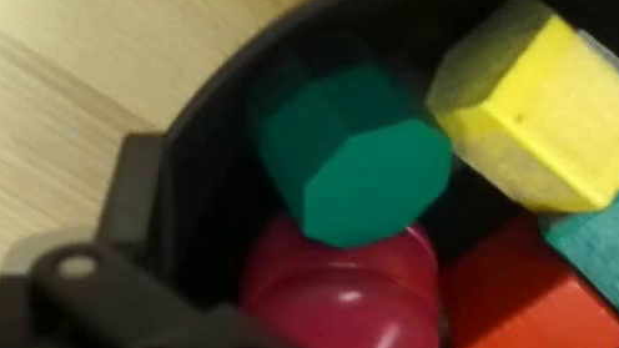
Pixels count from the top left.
Input: quick one: does the yellow block near (555, 109) move right or left to get to the dark green block near (352, 160)?
(A) left
(B) right
Output: A
Input: In the photo, is the red block near (534, 303) further right or further left than the dark green block near (352, 160)?
(A) left
(B) right
Output: B
Input: Using the teal block near (618, 252) as the anchor, say whether the radish is right or left of it in the image.
(A) left
(B) right
Output: A
Input: The gripper's maximum opening is 5.5cm. Is the dark green block near (352, 160) narrow enough to go between the fingers?
(A) Yes
(B) No
Output: A
